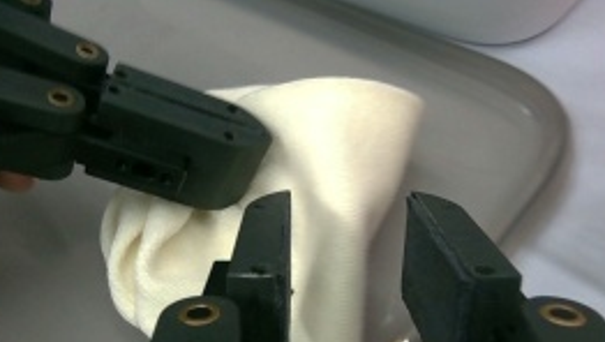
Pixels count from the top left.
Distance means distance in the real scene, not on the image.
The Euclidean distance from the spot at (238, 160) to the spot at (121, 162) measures 31 millimeters.
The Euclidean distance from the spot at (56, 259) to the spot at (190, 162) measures 87 millimeters.
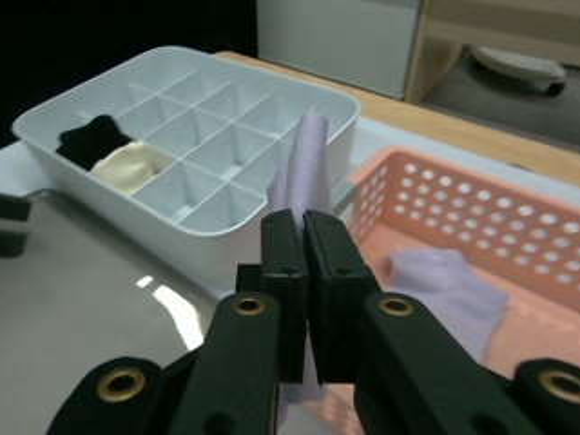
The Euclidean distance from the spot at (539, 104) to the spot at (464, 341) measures 1674 millimeters.
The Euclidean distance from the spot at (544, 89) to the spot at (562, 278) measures 1721 millimeters.
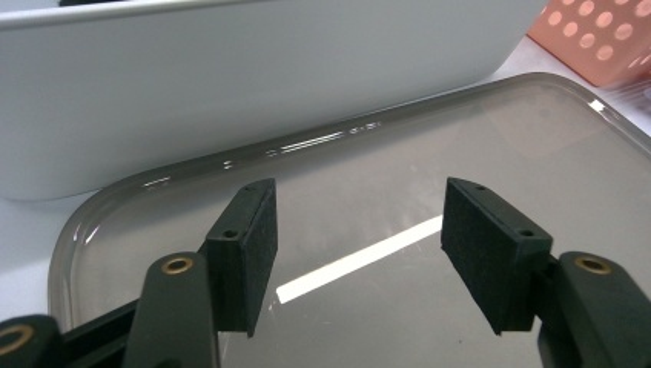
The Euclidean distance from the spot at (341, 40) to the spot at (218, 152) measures 72 millimeters.
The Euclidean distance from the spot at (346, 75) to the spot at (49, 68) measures 104 millimeters.
